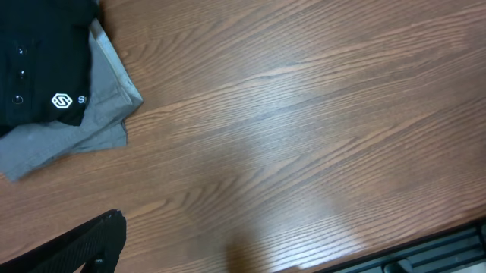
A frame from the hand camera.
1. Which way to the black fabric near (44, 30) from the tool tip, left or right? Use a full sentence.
The lateral correction needed for the black fabric near (44, 30) is to the left.
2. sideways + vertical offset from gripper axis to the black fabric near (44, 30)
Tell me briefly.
You'd move 28.7 centimeters to the left and 5.5 centimeters up.
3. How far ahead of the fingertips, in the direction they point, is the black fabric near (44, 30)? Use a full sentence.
Along the tool axis, the black fabric near (44, 30) sits beyond the tool tip by 31.1 centimeters.
